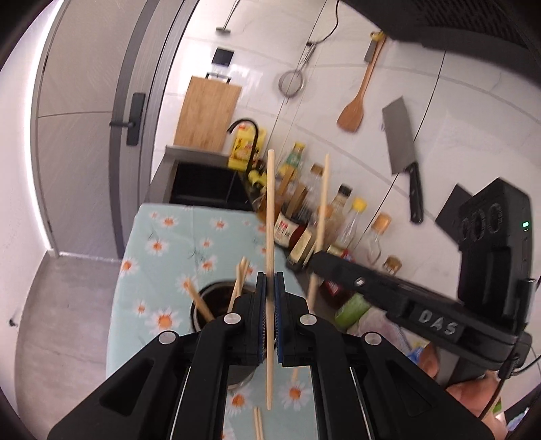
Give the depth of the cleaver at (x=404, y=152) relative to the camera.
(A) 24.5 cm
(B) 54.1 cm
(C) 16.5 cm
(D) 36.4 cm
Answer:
D
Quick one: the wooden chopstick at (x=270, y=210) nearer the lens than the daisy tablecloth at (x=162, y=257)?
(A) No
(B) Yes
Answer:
B
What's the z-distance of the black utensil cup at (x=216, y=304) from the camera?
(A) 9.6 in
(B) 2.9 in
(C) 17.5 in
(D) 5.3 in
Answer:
A
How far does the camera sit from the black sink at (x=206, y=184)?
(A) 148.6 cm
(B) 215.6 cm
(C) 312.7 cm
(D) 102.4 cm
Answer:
D
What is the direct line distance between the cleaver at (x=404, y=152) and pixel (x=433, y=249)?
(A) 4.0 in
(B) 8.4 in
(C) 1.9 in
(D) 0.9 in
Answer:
B
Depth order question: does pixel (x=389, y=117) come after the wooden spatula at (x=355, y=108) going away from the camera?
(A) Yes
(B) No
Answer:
B
